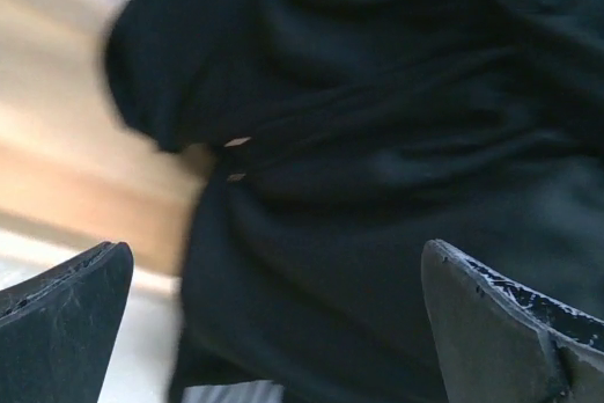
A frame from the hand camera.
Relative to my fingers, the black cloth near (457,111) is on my right.
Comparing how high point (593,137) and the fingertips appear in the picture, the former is higher.
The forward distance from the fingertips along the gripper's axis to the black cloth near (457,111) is 97 millimetres.
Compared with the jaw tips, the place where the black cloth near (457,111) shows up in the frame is higher.
